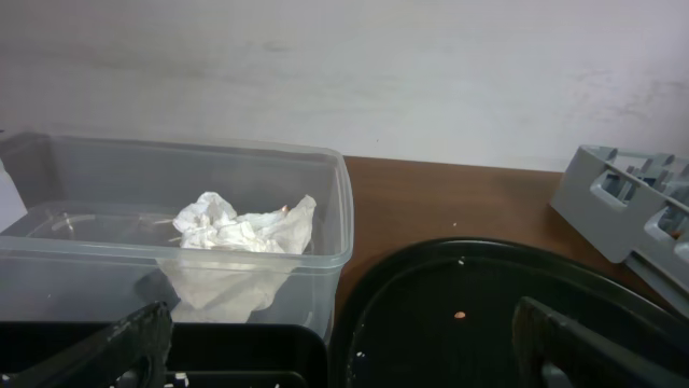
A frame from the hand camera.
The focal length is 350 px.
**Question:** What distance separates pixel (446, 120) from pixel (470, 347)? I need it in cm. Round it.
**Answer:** 42 cm

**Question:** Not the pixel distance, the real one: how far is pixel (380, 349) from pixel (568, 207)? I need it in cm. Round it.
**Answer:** 42 cm

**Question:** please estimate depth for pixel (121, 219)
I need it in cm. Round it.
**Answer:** 39 cm

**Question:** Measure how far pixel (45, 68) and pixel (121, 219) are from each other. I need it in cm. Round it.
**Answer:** 31 cm

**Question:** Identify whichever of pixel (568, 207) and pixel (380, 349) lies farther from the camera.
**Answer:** pixel (568, 207)

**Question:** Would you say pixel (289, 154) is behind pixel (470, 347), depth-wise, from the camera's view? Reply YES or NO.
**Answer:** YES

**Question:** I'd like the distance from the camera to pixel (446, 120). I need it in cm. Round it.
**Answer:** 62 cm

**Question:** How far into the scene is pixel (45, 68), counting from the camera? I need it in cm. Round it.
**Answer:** 51 cm

